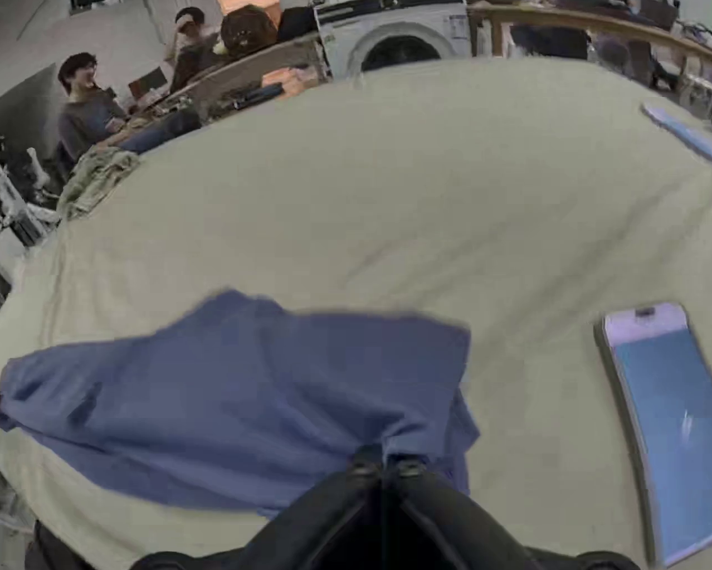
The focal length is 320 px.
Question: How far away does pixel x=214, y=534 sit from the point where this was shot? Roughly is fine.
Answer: 5 inches or so.

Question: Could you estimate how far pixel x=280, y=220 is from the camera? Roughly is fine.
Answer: Depth: 13 inches.

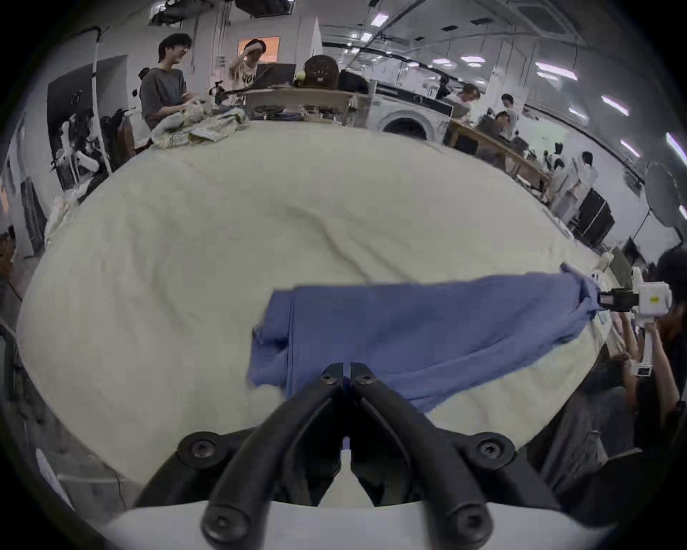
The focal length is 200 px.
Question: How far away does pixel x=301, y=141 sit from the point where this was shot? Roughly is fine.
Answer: 19 inches or so.

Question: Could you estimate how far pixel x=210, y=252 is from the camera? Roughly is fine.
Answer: Depth: 7 inches.

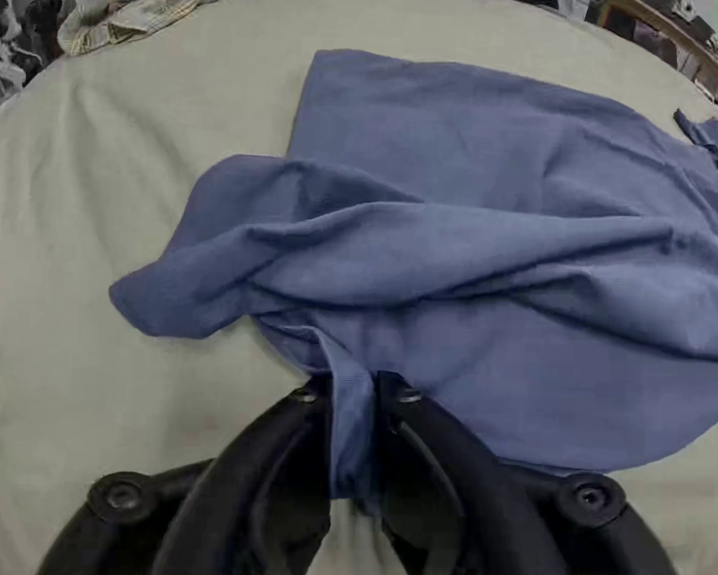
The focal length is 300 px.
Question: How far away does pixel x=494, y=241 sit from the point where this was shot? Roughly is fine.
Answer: 5 inches or so.

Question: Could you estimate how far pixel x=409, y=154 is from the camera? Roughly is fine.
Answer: Depth: 7 inches.

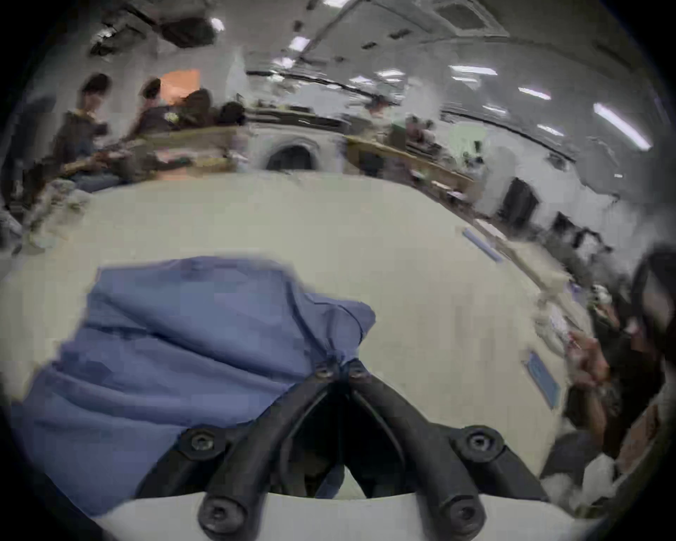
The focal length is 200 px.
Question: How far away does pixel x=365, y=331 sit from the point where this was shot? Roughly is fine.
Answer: 9 inches or so.

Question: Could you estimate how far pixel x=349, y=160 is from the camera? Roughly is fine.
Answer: Depth: 49 inches.

